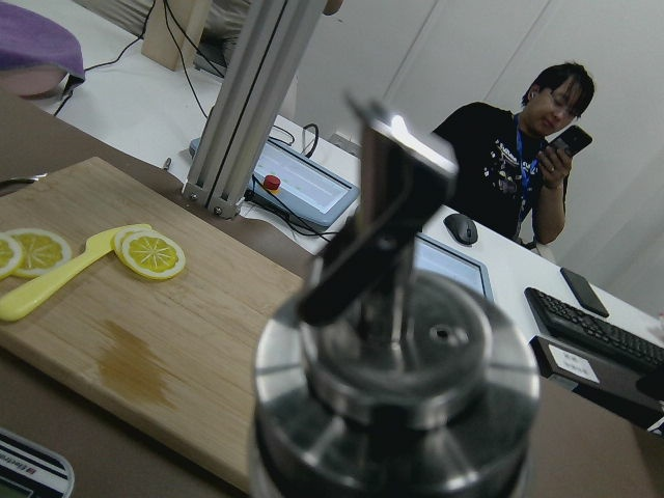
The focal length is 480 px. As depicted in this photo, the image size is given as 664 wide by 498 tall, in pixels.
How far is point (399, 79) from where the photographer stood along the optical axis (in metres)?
2.336

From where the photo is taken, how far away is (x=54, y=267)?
0.393m

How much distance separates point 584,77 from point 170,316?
1.664 meters

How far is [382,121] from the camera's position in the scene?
0.116 m

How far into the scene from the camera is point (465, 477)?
118 millimetres

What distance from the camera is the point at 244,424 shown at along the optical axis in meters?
0.362

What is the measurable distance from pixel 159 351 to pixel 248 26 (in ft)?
1.059

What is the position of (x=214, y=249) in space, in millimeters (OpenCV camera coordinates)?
(-126, 2, 508)

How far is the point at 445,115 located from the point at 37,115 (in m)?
2.070

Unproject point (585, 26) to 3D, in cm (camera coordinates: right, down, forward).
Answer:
(109.7, -96.2, 207.9)

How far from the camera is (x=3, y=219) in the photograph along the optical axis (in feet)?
1.354

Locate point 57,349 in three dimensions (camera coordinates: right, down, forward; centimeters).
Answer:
(-19.7, 7.3, 34.3)

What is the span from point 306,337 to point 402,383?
0.034 metres

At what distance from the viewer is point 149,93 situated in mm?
1019

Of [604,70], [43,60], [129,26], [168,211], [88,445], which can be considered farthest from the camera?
[604,70]

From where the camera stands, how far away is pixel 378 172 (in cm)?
11.9

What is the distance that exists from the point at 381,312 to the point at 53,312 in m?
0.321

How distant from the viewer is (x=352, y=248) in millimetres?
128

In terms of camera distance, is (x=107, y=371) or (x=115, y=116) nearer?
(x=107, y=371)

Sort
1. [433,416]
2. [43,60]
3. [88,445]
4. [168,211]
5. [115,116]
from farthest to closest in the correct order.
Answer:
[115,116], [43,60], [168,211], [88,445], [433,416]

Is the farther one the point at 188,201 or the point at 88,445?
the point at 188,201

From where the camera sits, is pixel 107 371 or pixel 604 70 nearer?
pixel 107 371

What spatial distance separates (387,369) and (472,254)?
100.1cm
